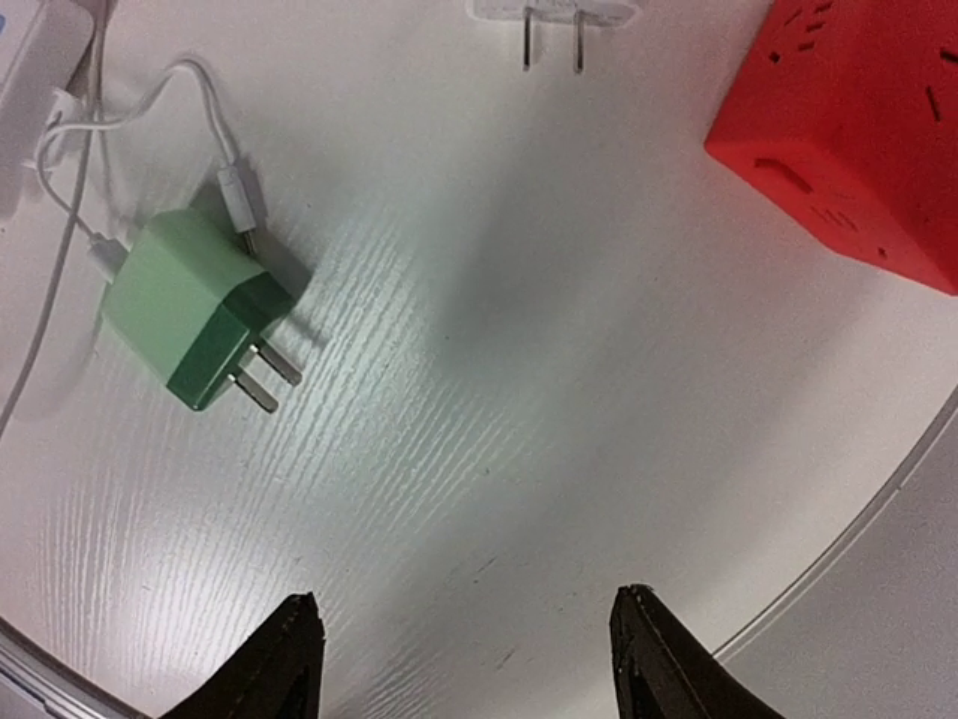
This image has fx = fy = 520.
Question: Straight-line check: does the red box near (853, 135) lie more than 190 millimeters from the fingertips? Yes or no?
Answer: No.

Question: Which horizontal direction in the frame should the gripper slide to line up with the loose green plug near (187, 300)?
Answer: Left.

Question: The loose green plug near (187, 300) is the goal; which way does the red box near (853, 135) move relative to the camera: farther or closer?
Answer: Farther.

